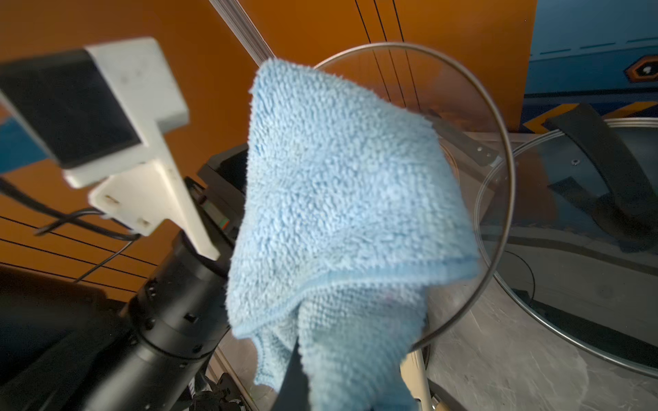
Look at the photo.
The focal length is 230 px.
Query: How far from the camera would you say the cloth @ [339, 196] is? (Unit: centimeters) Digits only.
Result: 6.3
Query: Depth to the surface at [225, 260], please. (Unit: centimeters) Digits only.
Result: 11.7
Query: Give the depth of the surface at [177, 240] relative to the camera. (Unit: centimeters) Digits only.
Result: 13.0
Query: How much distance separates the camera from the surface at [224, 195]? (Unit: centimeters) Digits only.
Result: 13.0
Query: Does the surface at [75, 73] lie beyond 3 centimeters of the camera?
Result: yes
